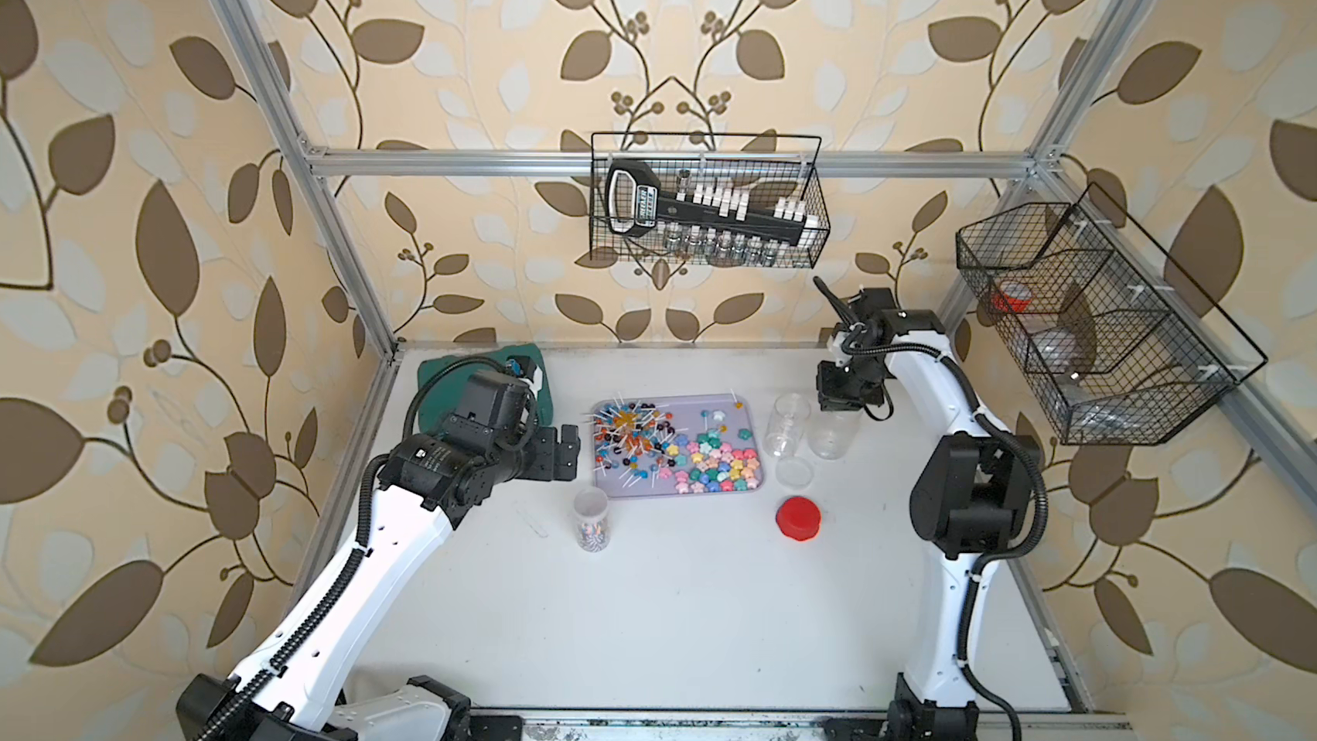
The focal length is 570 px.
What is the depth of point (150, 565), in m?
0.661
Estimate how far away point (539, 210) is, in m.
1.013
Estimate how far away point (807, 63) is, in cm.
83.4
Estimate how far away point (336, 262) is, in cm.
107.1
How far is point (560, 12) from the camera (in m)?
0.784
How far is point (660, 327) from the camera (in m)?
1.232
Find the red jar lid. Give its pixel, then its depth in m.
(796, 517), 0.960 m
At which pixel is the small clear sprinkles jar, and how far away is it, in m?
(591, 506), 0.881 m
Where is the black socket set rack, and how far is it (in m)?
(703, 223), 0.876 m
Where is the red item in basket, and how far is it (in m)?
(1013, 297), 0.822 m
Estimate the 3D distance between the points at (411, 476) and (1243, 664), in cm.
89.9
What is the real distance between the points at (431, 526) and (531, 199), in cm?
69.3
